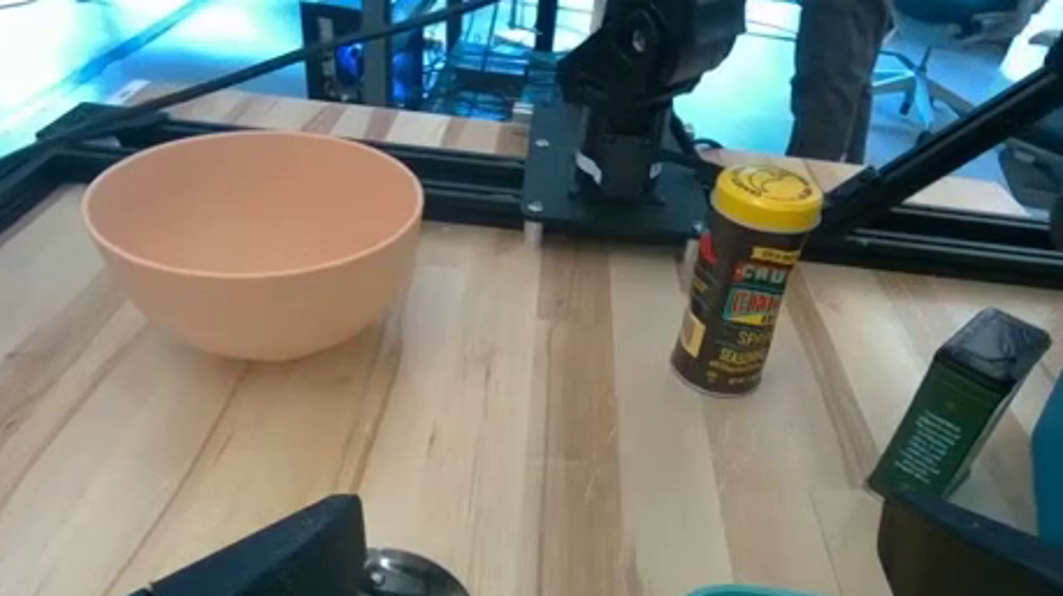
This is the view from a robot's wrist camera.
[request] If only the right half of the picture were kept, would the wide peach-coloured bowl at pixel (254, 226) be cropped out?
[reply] Yes.
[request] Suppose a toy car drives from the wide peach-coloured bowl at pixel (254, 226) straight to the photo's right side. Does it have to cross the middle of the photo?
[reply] Yes.
